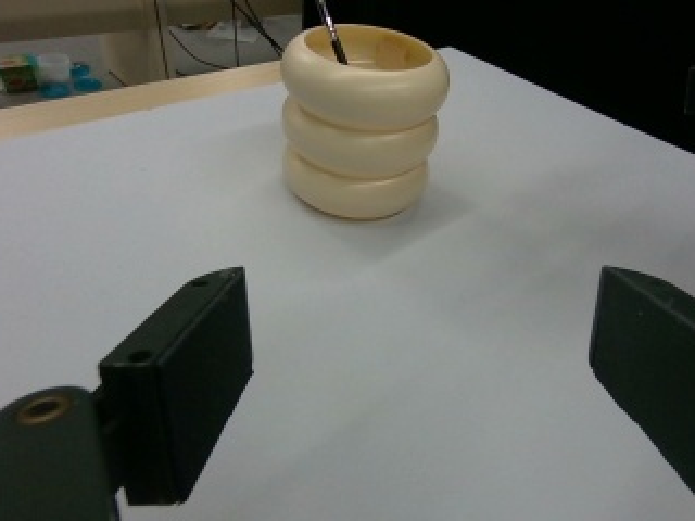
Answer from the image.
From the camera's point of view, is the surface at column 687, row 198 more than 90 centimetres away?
No

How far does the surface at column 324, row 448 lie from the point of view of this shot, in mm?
Approximately 201 millimetres

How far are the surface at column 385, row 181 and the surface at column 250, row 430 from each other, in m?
Approximately 0.168 metres

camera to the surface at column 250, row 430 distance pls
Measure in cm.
Approximately 20.4 centimetres

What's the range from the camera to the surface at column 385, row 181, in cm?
Approximately 29.8 centimetres

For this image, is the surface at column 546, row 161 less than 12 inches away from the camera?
No

